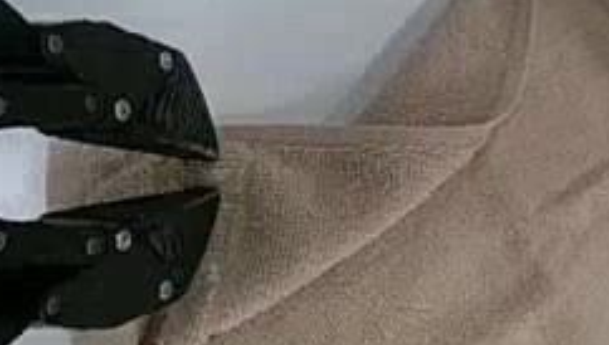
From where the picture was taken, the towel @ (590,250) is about 25.3 cm away.
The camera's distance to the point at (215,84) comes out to 22.9 cm.
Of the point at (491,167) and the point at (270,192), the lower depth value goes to the point at (270,192).
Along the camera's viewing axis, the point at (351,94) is 23.7 cm out.
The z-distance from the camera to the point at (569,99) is 25.4 cm.
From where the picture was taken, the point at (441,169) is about 22.1 cm away.
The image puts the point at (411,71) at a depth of 23.7 cm.
